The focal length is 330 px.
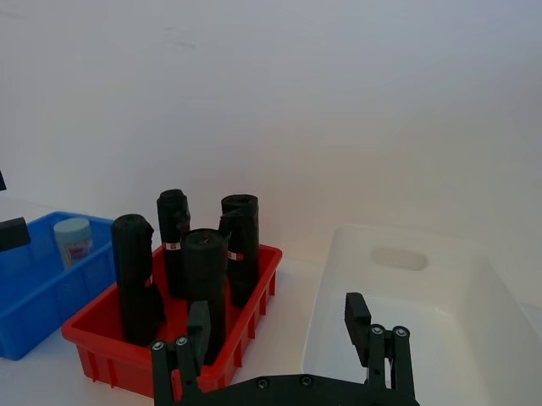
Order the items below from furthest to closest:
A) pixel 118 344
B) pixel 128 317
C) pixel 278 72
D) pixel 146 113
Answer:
1. pixel 146 113
2. pixel 278 72
3. pixel 128 317
4. pixel 118 344

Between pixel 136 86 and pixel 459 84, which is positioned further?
pixel 136 86

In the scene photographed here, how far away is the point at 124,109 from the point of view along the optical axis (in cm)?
61.0

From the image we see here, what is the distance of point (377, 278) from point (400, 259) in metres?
0.046

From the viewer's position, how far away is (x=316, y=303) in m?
0.327

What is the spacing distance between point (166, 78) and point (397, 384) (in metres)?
0.569

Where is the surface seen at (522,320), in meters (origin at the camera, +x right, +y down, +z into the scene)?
(0.240, 0.112, 0.314)

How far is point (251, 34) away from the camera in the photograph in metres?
0.496

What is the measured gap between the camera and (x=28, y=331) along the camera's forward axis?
0.384 meters

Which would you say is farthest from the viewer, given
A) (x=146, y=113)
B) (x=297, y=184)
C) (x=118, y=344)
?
(x=146, y=113)

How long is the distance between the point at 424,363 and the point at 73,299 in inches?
17.97

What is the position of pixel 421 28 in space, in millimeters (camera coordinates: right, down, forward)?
(195, -226, 426)

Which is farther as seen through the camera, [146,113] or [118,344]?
[146,113]

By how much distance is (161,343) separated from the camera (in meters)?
0.139

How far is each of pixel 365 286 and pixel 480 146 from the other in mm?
255

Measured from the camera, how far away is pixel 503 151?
0.447 meters

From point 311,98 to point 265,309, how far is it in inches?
12.40

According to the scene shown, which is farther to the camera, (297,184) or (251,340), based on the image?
(297,184)

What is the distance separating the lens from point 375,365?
0.123 meters

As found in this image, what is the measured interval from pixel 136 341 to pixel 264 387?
344 millimetres

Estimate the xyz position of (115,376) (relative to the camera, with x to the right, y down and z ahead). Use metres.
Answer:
(-0.163, 0.183, 0.349)

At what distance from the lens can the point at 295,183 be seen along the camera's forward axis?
56.0 centimetres

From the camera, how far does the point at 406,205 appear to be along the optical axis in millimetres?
514
